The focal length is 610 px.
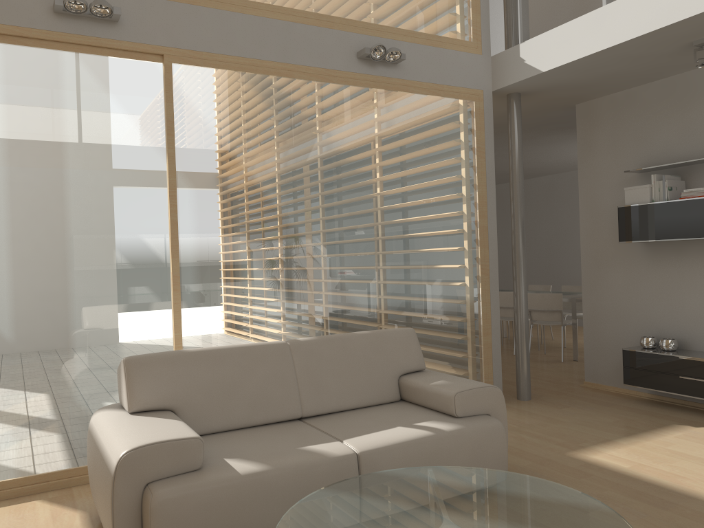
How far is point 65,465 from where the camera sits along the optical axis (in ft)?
11.9

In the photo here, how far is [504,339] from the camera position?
30.5 feet

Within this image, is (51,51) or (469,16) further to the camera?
(469,16)

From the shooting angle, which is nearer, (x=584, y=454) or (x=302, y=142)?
(x=584, y=454)

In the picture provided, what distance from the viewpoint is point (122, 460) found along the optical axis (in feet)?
7.92

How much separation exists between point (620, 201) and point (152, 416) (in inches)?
174

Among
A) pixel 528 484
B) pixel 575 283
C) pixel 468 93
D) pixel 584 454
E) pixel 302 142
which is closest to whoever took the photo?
pixel 528 484

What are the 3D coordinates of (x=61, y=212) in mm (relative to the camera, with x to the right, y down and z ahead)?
(-1730, -309, 3632)

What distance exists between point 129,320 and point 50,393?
604 mm

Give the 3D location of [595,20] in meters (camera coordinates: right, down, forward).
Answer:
(1.73, -1.73, 4.33)

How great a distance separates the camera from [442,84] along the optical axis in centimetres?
500

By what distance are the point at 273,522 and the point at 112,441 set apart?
0.77 meters

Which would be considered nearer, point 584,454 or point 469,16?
point 584,454

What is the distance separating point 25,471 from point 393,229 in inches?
115

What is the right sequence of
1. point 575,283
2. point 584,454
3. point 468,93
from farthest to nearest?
point 575,283 → point 468,93 → point 584,454

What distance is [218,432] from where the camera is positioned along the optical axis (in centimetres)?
312

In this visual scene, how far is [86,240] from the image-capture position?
3698 mm

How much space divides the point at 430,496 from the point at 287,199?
252 cm

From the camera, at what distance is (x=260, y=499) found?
253 cm

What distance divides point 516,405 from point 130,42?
4.05 metres

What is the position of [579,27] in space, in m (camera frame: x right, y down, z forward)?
(1.66, -1.72, 4.45)

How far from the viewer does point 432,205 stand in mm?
4939

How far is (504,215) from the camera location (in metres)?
12.1
